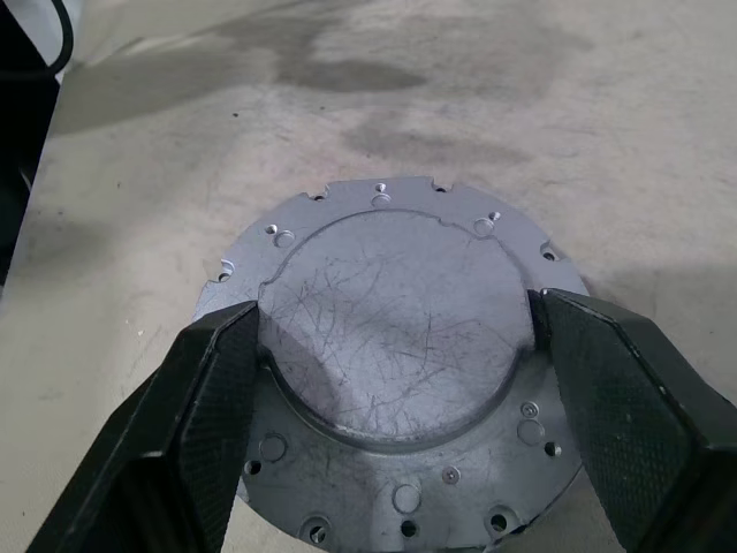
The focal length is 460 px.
The camera sees the lid at pixel (399, 346) at a depth of 0.095 meters.
Looking through the camera, the surface at (533, 247) is about 0.111 meters away.
The depth of the surface at (605, 417) is 0.074 meters.
The camera is separated from the surface at (388, 464) by 0.086 meters.
